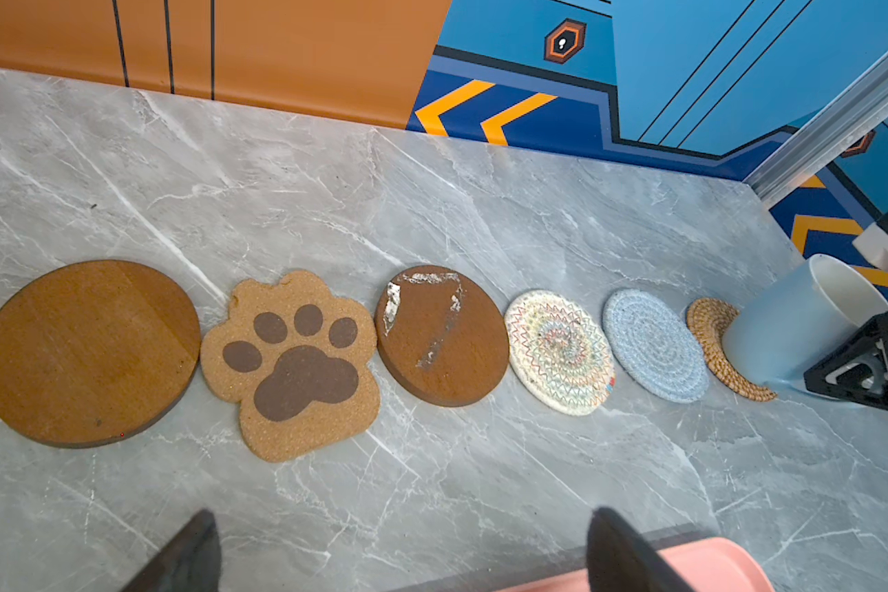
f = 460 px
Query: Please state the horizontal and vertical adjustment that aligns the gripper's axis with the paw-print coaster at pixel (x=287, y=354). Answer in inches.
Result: left 3.0 / down 3.8
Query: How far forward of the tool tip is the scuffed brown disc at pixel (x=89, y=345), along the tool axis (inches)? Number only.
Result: 6.4
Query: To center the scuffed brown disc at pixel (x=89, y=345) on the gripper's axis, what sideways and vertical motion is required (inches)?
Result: left 7.1 / down 2.6
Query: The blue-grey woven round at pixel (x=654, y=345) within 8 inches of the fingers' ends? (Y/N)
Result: N.
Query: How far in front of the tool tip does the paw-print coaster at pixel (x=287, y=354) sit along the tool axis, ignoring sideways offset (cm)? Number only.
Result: 19.2
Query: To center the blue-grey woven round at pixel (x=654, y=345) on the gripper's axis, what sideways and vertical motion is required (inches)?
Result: right 9.2 / down 6.3
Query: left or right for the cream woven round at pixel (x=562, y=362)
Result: right
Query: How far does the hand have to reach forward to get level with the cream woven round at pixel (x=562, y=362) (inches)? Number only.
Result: 9.7
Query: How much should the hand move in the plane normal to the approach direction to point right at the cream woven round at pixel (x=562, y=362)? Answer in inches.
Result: right 5.2 / down 5.7
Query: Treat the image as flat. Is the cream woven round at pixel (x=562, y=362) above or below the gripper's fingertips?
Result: Above.
